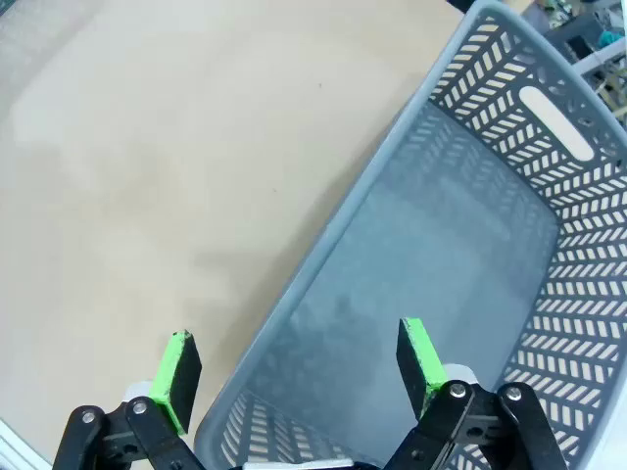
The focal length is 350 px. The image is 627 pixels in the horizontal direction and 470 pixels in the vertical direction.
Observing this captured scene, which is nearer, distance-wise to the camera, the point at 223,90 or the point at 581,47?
the point at 223,90

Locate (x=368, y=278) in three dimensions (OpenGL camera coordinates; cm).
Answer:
(4.1, -2.6, -25.7)

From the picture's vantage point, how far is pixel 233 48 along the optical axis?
26.4 centimetres

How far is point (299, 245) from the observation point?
255mm

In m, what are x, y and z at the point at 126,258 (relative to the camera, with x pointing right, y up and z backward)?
(-0.133, -0.010, -0.231)

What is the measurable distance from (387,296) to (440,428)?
182 millimetres

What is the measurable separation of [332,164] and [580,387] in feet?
0.826

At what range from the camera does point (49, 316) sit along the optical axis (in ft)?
0.698

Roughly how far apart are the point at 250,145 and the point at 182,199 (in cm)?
6.4

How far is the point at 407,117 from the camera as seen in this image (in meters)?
0.143

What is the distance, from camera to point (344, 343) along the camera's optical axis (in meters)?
0.248

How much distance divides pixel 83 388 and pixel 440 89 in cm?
37.0

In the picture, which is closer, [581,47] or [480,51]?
[480,51]

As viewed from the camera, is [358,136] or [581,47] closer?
[358,136]

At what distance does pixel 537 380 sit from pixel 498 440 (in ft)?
0.646

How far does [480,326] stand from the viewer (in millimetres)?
271

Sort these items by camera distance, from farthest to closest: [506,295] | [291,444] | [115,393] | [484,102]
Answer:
[506,295] → [484,102] → [115,393] → [291,444]

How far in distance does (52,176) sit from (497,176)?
0.379 meters

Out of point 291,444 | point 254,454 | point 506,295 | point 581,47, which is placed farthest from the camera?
point 581,47

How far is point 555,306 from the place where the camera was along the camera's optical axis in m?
0.256

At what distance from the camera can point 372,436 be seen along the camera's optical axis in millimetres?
244

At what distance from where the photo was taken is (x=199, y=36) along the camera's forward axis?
0.851ft

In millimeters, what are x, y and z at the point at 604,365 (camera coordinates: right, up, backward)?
(203, -85, -176)
